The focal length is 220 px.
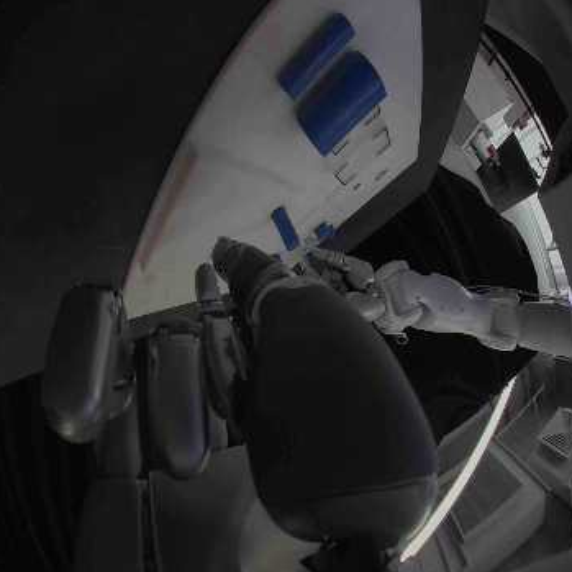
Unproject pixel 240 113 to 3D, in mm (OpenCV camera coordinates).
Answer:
(-26, -86, 120)

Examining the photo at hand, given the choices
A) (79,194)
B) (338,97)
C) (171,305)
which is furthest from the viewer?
(171,305)

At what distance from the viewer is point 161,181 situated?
0.428 ft

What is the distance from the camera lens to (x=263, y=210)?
212mm

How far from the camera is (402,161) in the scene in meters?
0.34

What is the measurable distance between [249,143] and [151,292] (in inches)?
6.80

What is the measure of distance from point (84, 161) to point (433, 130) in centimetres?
43.7

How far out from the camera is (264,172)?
17.6 centimetres

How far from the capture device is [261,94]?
0.12m

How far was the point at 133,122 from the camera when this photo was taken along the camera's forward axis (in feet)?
0.29

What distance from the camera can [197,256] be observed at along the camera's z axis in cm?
20.0

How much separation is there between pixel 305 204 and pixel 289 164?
8.8 centimetres

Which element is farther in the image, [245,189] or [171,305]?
[171,305]

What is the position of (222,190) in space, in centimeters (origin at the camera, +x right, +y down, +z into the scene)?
(-4.6, -5.7, 15.2)

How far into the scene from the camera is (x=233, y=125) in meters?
0.12

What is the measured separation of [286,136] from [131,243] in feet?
0.47

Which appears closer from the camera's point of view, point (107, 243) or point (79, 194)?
point (79, 194)

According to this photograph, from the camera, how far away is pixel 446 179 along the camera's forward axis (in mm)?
1196

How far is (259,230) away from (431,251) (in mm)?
1354

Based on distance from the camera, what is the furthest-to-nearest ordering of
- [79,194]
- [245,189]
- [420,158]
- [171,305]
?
1. [420,158]
2. [171,305]
3. [245,189]
4. [79,194]

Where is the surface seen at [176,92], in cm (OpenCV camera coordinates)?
(-5.4, -8.3, 9.1)

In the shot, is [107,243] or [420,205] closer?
[107,243]

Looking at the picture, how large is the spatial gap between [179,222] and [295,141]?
10.5 cm
